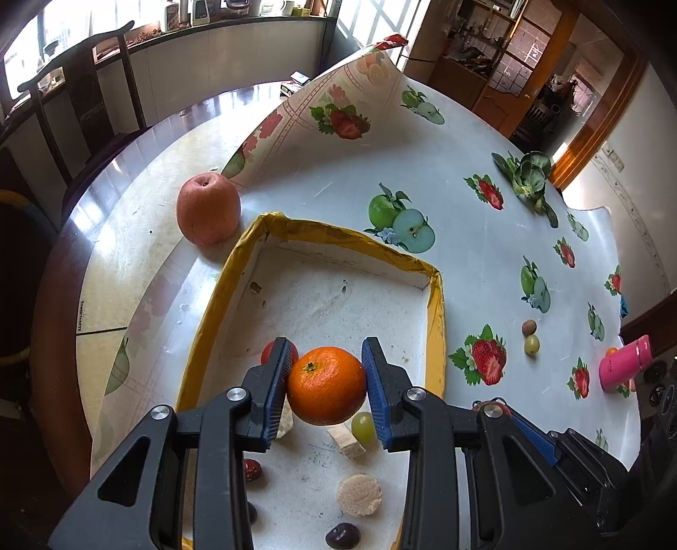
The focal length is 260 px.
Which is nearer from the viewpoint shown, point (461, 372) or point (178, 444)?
point (178, 444)

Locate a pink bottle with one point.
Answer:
(625,367)

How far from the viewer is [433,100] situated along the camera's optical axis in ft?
1.261

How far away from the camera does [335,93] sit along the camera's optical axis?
31.9 cm

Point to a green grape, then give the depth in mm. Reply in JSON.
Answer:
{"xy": [363, 426], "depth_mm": 179}

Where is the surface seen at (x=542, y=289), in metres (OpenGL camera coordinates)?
(0.355, -0.020, -0.316)

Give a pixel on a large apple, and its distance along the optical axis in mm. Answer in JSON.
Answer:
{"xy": [208, 210], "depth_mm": 217}

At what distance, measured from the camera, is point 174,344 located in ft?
0.673

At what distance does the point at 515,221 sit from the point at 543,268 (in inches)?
3.80

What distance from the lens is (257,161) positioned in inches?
11.63

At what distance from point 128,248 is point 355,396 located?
1.078 feet

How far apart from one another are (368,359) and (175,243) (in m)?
0.281

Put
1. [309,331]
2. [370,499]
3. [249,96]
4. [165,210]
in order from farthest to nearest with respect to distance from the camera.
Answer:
[249,96], [165,210], [309,331], [370,499]

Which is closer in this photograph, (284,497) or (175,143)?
(284,497)

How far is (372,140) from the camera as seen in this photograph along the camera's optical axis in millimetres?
336

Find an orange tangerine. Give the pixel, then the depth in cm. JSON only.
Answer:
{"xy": [327, 385], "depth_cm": 9.3}

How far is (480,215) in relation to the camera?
0.329m

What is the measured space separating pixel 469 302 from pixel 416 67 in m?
1.587

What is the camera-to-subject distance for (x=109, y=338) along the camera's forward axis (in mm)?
213

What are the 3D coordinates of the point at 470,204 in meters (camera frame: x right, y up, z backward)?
(0.214, 0.108, -0.331)

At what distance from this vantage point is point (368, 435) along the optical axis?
0.178 metres
